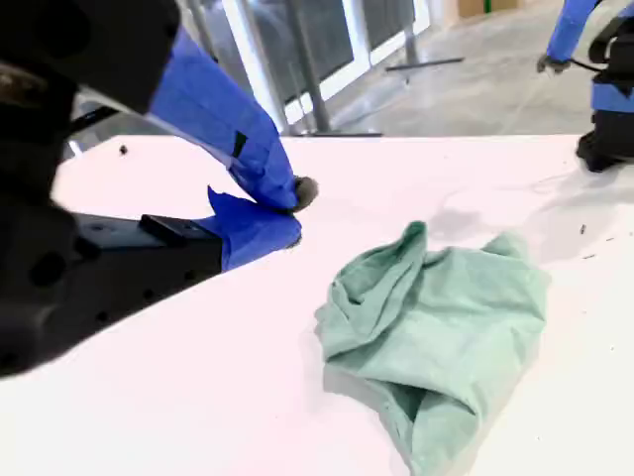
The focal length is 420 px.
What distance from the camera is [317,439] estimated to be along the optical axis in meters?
0.23

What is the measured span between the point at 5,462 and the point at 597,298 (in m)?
0.39

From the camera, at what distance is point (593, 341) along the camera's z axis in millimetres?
222

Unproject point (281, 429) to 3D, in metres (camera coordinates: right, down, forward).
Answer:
(-0.032, 0.123, 0.240)

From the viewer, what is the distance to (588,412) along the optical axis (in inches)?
7.83

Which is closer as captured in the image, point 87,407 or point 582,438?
point 582,438

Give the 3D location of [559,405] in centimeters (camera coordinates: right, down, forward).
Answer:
(10.3, 9.1, 20.5)

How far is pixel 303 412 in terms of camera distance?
0.24 m

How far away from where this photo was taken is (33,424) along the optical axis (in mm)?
316

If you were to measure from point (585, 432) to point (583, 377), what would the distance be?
0.03 m

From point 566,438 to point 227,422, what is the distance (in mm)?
179

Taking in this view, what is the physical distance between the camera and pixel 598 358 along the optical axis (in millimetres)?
215

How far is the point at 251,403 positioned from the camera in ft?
0.86

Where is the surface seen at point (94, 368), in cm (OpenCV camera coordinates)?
(-19.1, 12.0, 34.2)

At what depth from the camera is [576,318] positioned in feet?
0.77

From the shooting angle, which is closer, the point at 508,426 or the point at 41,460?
the point at 508,426

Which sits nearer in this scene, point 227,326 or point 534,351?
point 534,351

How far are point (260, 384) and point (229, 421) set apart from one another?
0.03m

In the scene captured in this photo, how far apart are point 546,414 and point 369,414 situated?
0.09 metres

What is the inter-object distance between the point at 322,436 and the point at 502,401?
0.310 ft

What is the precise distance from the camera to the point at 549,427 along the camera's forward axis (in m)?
0.20
